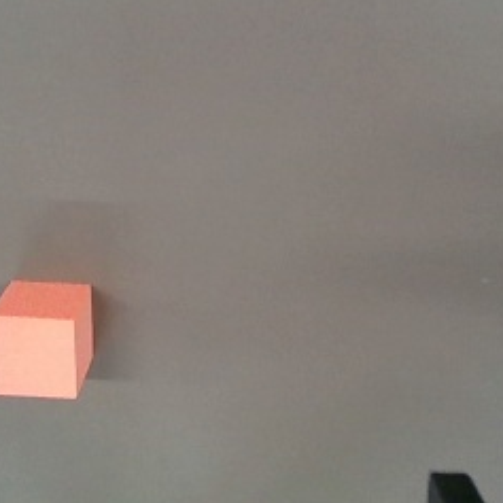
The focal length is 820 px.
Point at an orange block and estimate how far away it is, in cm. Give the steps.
Pixel: (39, 340)
Edge pixels: (41, 281), (41, 397)
Size in pixels = 397 − 281 = 116 px
Real size ≈ 8.5 cm
Depth = focal length × real size ÷ size in pixels = 820 × 8.5 ÷ 116 = 60.1 cm
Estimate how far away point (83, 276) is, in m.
0.615
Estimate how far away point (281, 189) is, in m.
0.591
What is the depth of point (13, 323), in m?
0.566
